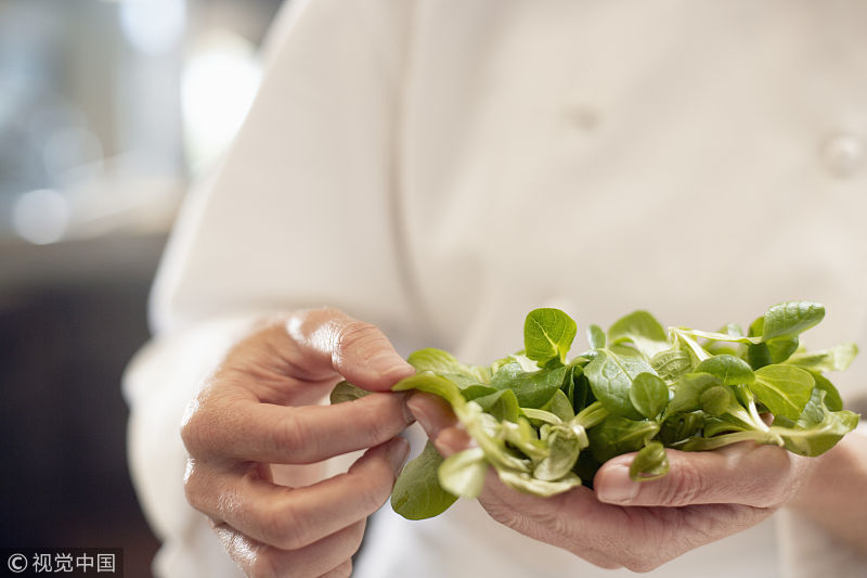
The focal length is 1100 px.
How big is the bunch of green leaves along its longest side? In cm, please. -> About 18.0cm.
